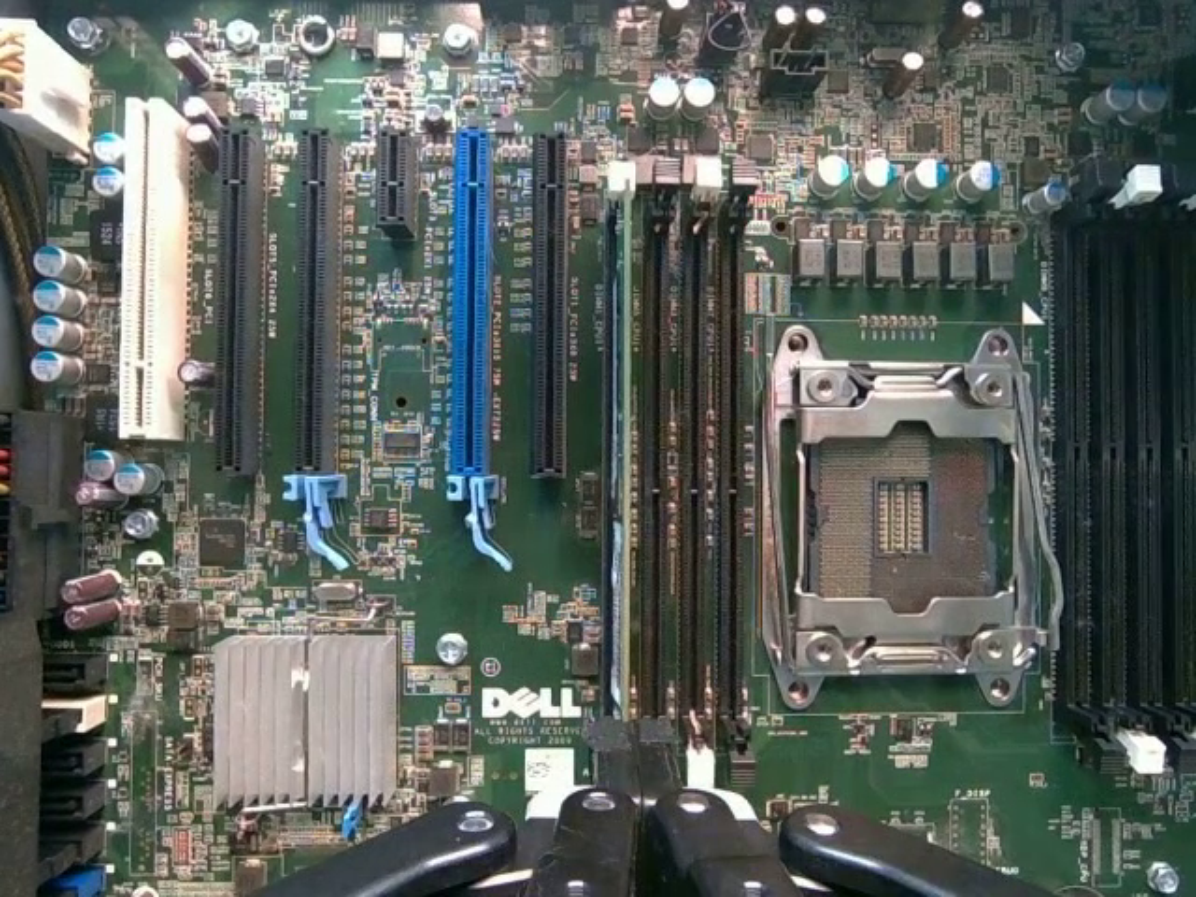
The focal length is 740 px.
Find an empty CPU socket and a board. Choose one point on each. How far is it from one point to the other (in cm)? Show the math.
Empty CPU socket: at (905, 516), depth ≈ 20.1 cm
Board: at (524, 705), depth ≈ 19.9 cm
Gap across the image ≈ 11.6 cm
Depth gap = 20.1 − 19.9 = 0.2 cm
Distance = √(gap across the image² + depth gap²) = √(11.6² + 0.2²) = 11.6 cm
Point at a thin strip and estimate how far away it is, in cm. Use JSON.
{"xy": [613, 449], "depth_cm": 19.6}
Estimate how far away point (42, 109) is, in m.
0.18
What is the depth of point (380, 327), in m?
0.20
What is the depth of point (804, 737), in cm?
20.1
